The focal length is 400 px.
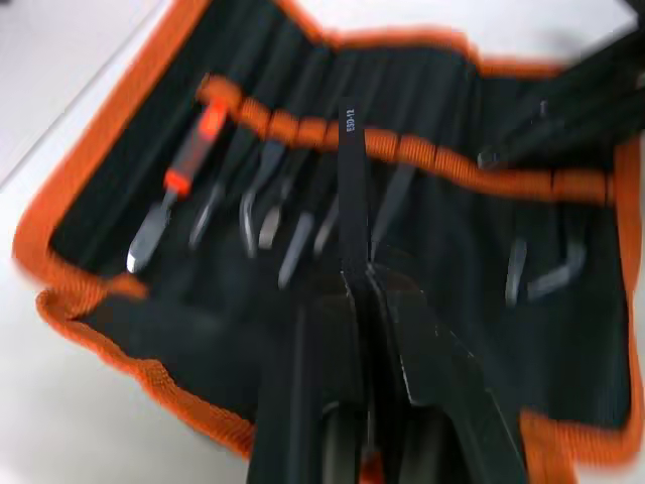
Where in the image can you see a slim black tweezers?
[350,191]

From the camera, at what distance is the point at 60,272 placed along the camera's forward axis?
152mm

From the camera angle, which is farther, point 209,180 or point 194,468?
point 209,180

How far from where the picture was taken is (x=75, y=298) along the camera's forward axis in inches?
5.76

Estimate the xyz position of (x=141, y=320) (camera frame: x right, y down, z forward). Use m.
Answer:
(-0.065, 0.028, 0.141)

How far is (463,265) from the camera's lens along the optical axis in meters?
0.147

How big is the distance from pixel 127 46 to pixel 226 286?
170mm

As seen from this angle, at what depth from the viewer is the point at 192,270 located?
5.98 inches

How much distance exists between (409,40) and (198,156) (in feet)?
0.380

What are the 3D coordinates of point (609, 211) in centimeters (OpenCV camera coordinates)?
(10.9, -1.2, 14.8)

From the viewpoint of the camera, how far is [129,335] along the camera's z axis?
0.138 meters

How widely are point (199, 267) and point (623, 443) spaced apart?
0.147 metres

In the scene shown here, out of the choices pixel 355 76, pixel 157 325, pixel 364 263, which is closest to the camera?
pixel 364 263

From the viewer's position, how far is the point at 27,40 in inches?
9.71

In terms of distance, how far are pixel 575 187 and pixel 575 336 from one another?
0.200ft

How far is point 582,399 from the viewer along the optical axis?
0.118 meters

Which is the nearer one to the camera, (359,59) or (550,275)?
(550,275)

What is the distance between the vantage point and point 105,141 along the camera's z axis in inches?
6.89
